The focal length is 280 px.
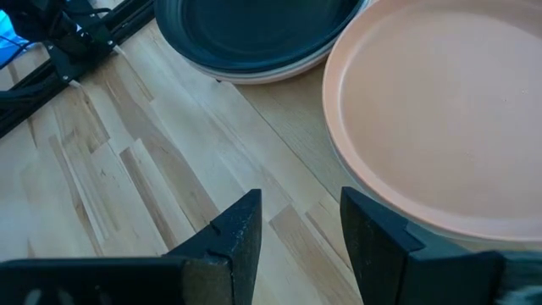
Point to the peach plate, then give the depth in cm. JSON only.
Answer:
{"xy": [440, 127], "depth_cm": 18.4}

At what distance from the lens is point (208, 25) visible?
0.30 meters

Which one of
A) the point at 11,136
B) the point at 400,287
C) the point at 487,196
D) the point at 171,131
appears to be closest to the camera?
the point at 400,287

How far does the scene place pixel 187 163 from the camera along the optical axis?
1.368 feet

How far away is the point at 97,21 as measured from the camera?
531mm

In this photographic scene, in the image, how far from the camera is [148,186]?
41.9 cm

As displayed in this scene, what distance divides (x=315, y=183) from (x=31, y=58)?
68.7 centimetres

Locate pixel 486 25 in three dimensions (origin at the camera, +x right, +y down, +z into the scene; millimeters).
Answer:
(152, -92, 197)

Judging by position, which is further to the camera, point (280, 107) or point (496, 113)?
point (280, 107)

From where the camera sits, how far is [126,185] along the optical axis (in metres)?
0.43

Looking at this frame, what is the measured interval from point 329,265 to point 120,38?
1.847 feet

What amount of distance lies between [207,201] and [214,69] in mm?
200

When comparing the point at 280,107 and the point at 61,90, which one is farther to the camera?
the point at 61,90

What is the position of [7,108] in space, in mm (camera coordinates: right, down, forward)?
(-512, -86, 519)

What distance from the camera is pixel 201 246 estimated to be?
0.06m

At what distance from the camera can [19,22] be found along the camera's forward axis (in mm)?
430

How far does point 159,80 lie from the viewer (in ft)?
1.61

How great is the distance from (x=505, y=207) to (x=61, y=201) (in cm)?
56.9
